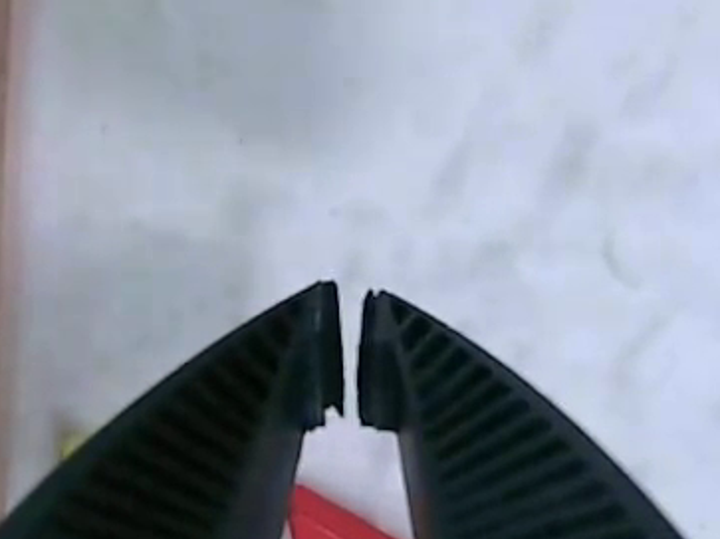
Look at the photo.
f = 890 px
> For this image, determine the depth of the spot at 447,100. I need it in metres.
About 0.141 metres from the camera.
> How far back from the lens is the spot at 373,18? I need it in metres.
Close to 0.137 metres.
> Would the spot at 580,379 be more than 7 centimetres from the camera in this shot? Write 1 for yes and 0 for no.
1
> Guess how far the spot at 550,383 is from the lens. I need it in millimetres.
It's about 160 millimetres away.
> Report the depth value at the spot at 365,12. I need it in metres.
I'd say 0.136 metres.
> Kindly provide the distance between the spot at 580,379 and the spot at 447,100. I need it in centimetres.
approx 5.6 centimetres
